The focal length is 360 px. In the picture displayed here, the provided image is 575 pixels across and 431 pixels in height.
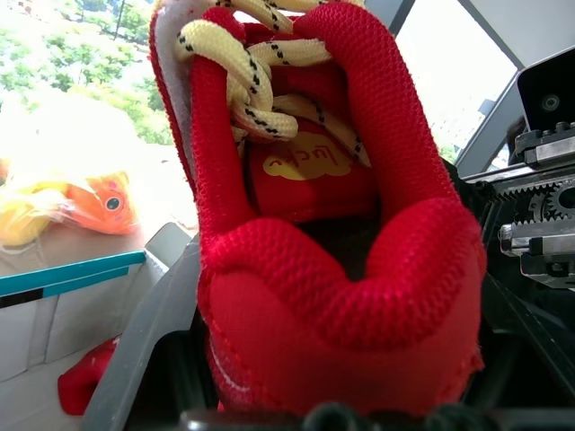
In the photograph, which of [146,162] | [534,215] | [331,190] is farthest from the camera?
[146,162]

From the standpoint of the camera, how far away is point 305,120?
0.081m

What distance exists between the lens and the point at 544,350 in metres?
0.062

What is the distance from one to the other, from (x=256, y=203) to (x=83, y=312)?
0.806ft

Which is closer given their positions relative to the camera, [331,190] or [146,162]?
[331,190]

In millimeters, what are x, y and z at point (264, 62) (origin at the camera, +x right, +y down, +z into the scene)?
(-5, -31, 71)

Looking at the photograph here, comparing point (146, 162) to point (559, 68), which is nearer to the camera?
point (559, 68)

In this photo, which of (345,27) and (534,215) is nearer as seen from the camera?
(345,27)

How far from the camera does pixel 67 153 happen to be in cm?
38.8

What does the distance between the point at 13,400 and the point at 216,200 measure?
0.879 ft

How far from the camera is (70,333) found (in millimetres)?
259

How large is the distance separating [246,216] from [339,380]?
1.21 inches

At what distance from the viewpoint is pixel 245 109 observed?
71 millimetres

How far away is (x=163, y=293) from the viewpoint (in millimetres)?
72

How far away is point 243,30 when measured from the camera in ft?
0.229

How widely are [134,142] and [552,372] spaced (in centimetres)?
58.2

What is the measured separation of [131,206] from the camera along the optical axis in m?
0.411

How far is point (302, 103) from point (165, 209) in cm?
43.7

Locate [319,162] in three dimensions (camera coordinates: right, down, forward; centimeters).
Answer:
(0.7, -1.2, 7.9)

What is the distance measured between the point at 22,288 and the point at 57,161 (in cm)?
19.0

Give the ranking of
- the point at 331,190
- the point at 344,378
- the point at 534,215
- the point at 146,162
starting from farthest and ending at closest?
the point at 146,162, the point at 534,215, the point at 331,190, the point at 344,378

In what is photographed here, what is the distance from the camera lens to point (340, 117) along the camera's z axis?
0.079 m

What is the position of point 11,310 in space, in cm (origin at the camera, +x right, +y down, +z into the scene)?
(-17.2, 5.8, 21.7)
